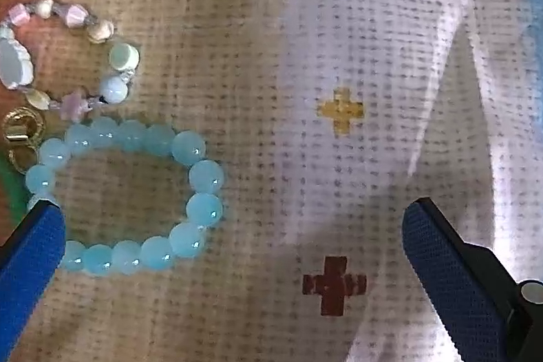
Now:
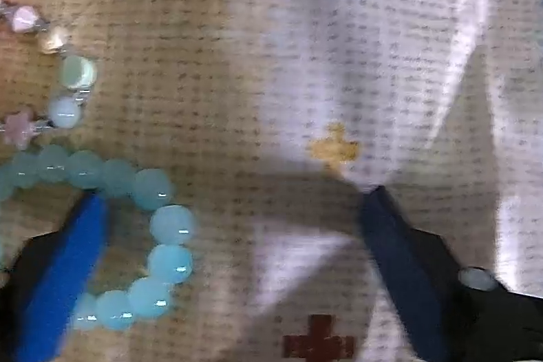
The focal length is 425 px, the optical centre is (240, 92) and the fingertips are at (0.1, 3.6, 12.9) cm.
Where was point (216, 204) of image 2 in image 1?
[242, 159]
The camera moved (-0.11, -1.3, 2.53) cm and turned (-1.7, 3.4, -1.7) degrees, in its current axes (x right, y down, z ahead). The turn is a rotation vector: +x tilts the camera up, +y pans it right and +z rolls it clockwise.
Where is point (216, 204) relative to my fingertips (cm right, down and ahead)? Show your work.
In image 1: (242, 159)
Lens distortion: small
With the camera's turn undone = (242, 159) rotated by (1.7, -3.4, 1.7) degrees = (215, 146)
Parallax in y = 146 - 204 = -58 px
Pixels from centre = 146 - 92 = 54 px
Depth = (focal length * move down - pixels from centre * move ahead) / parallax = (425 * (-1.3) - 54 * 2.53) / (-58) = (-552.5 - 136.62) / (-58) = -689.12 / (-58) = 11.9 cm
Right of the camera = (x - centre x) * depth / focal length = (216 - 240) * 11.9 / 425 = -0.7 cm
Down from the camera = (y - centre y) * depth / focal length = (204 - 92) * 11.9 / 425 = 3.1 cm
From the fingertips = (right, down, depth) - fingertips = (-0.7, 3.1, 11.9) - (0.1, 3.6, 12.9) = (-0.8, -0.5, -1.0) cm
Between the fingers? yes
